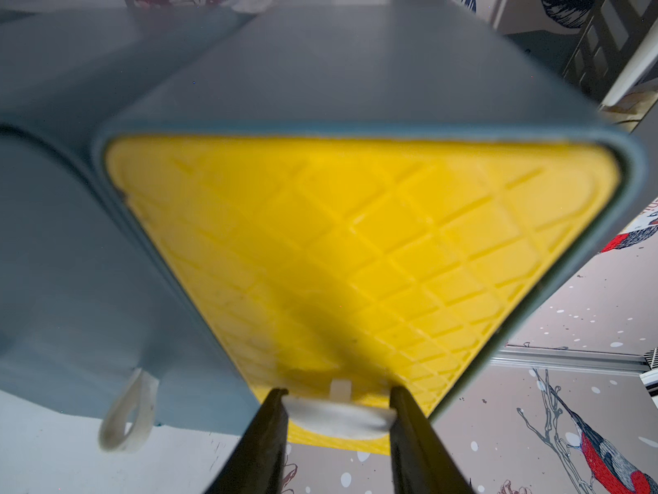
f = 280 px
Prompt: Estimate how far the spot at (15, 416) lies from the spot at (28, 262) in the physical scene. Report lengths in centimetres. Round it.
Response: ~18 cm

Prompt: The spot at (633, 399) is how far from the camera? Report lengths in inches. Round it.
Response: ~26 in

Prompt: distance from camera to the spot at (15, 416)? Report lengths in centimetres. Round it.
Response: ~17 cm

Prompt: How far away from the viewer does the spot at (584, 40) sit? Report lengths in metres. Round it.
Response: ~0.20 m

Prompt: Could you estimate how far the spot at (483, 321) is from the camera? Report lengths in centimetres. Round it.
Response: ~6 cm

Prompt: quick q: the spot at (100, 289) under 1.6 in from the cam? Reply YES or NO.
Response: NO

